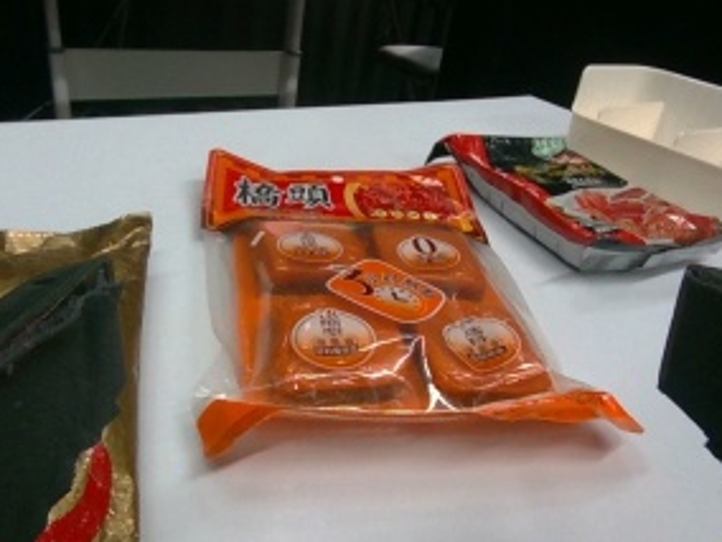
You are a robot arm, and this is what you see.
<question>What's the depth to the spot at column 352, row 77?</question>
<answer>2.65 m</answer>
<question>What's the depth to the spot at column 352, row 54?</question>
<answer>2.58 m</answer>
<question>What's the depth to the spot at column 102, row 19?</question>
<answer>1.74 m</answer>
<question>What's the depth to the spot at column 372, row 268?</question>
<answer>0.28 m</answer>
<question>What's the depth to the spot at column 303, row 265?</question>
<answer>0.27 m</answer>
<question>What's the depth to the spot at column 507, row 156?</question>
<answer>0.49 m</answer>
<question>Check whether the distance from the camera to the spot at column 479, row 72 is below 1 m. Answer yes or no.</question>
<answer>no</answer>
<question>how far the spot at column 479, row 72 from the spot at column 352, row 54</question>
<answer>1.11 m</answer>
